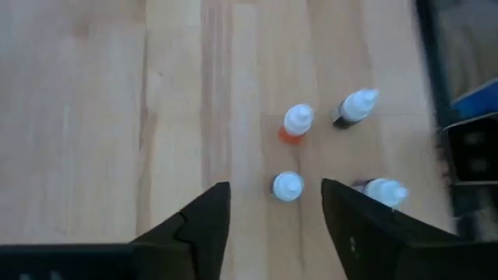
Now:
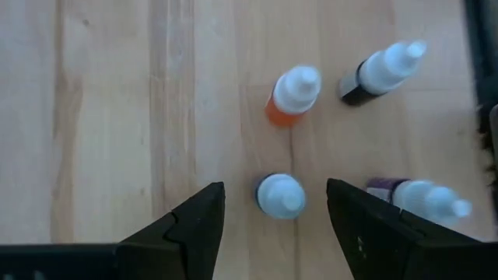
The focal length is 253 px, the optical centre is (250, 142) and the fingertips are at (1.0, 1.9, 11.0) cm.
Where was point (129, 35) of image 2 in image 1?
[188, 82]
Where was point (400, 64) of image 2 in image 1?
[363, 104]
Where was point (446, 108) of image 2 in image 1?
[412, 130]
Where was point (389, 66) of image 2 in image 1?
[357, 105]
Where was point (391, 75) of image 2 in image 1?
[358, 110]
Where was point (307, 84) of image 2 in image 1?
[303, 117]
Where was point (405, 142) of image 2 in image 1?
[381, 154]
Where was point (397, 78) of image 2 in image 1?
[363, 112]
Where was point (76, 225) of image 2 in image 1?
[153, 206]
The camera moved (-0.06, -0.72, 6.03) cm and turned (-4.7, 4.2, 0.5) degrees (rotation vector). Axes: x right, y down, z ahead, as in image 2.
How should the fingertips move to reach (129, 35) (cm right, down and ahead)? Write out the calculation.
Match in image 1: (188, 82)
Lens distortion: small
Without the rotation = (188, 82) rotated by (4.7, -4.2, -0.5) degrees = (166, 59)
Parallax in x = 166 - 129 = 37 px
Pixels from centre = 166 - 250 = -84 px
Depth = (focal length · move right - pixels from centre · move ahead) / parallax = (253 · (-0.06) - (-84) · 6.03) / 37 = (-15.18 - (-506.52)) / 37 = 491.34 / 37 = 13.3 cm
Right of the camera ≈ -6.5 cm
Down from the camera ≈ -5.7 cm
From the fingertips = (right, down, depth) - fingertips = (-6.5, -5.7, 13.3) - (1.0, 1.9, 11.0) = (-7.5, -7.6, 2.3) cm
Is that point where the fingertips would close? no
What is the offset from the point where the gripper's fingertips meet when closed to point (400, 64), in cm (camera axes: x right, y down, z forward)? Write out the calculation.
Match in image 1: (363, 104)
Lens distortion: small
Without the rotation = (363, 104) rotated by (4.7, -4.2, -0.5) degrees = (343, 83)
Parallax in x = 343 - 400 = -57 px
Pixels from centre = 343 - 250 = 93 px
Depth = (focal length · move right - pixels from centre · move ahead) / parallax = (253 · (-0.06) - 93 · 6.03) / (-57) = (-15.18 - 560.79) / (-57) = -575.97 / (-57) = 10.1 cm
Right of the camera = (x - centre x) · depth / focal length = (400 - 250) · 10.1 / 253 = 6.0 cm
Down from the camera = (y - centre y) · depth / focal length = (64 - 142) · 10.1 / 253 = -3.1 cm
From the fingertips = (right, down, depth) - fingertips = (6.0, -3.1, 10.1) - (1.0, 1.9, 11.0) = (5.0, -5.0, -0.9) cm
Is that point where the fingertips would close? no
